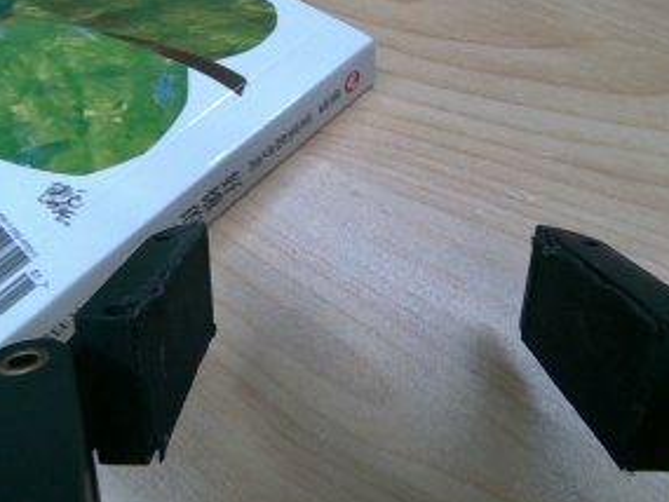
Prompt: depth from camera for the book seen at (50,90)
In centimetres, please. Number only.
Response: 14.0

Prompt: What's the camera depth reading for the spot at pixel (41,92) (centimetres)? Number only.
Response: 14.0

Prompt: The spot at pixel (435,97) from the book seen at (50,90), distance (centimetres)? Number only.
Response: 11.0

